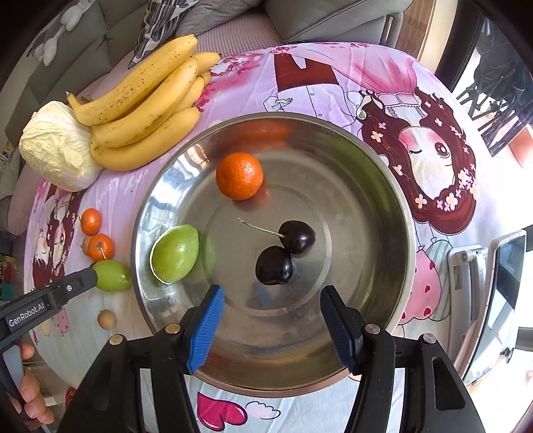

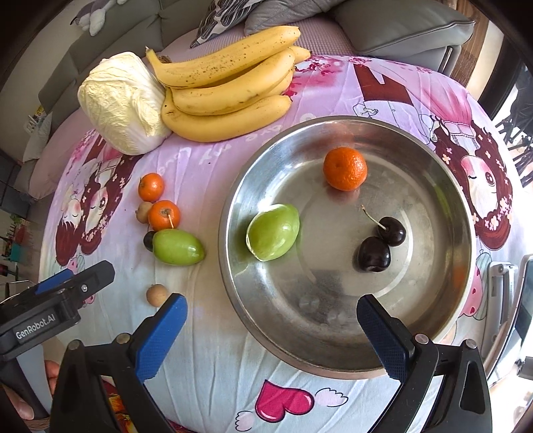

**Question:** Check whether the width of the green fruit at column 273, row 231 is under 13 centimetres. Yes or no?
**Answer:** yes

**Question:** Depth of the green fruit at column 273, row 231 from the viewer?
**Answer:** approximately 15.9 centimetres

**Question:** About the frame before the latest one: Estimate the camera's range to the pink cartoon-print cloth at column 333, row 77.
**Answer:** approximately 20.3 centimetres

